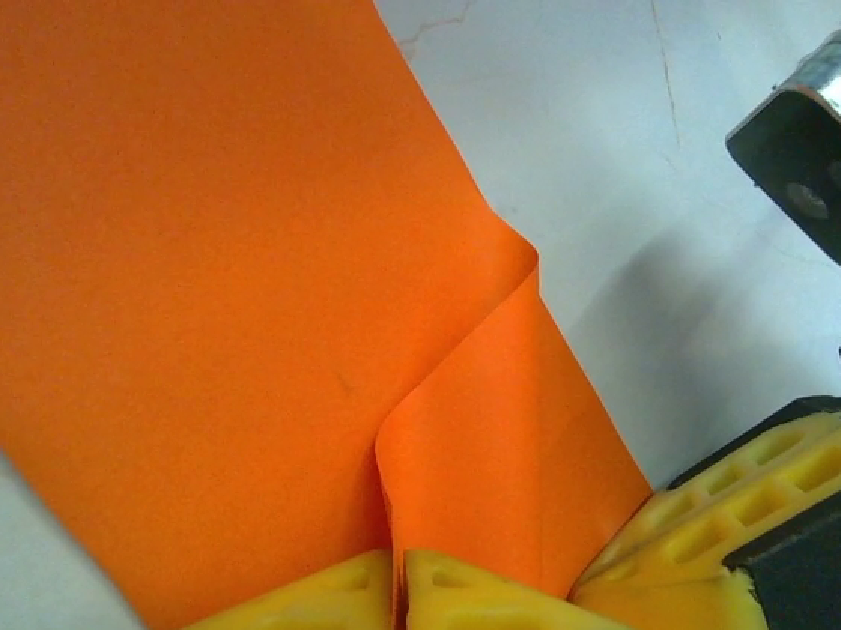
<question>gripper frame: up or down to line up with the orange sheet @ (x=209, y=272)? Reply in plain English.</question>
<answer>Move up.</answer>
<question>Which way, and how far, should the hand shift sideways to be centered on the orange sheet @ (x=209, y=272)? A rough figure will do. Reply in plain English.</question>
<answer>Close to 29 mm to the left.</answer>
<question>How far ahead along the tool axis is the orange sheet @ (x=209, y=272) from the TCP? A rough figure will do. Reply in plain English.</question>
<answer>The orange sheet @ (x=209, y=272): 18 mm.</answer>
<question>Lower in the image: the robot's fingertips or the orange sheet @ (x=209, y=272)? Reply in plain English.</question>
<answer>The robot's fingertips are lower in the image.</answer>
